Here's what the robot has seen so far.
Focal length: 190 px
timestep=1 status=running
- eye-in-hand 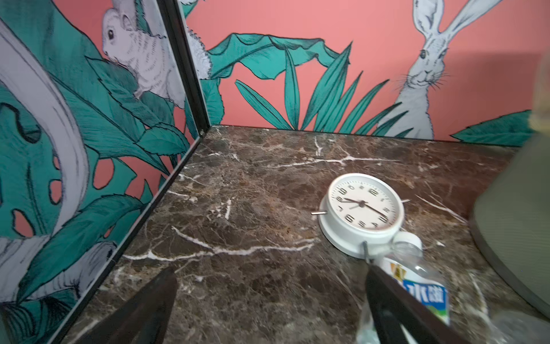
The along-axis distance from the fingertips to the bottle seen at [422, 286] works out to 0.06 m.
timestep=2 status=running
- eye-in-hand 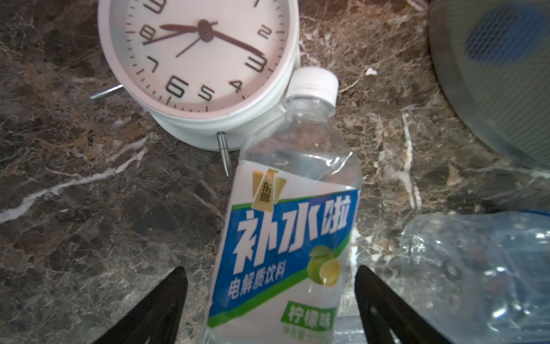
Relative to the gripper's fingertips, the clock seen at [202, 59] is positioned 0.04 m to the left, 0.09 m up and 0.06 m forward.
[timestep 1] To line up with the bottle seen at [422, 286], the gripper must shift right.
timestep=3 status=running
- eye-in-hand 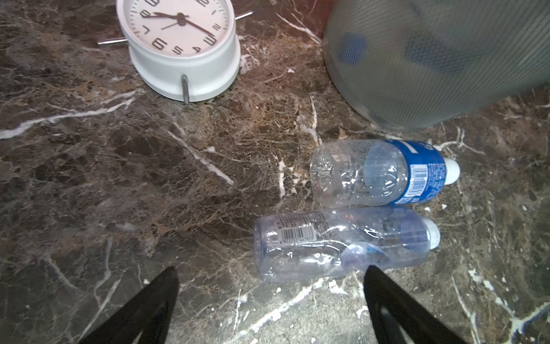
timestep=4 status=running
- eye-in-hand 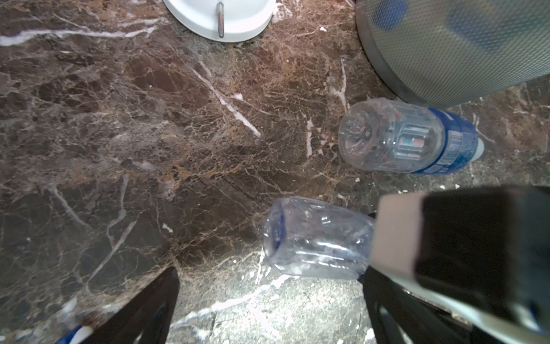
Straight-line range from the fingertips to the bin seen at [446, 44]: 0.25 m.
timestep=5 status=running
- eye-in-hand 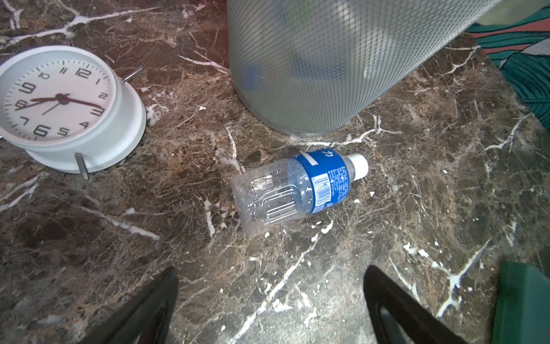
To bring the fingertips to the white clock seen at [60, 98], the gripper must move 0.19 m to the left, 0.06 m up and 0.13 m forward.
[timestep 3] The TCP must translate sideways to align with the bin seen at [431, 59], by 0.14 m to the right.
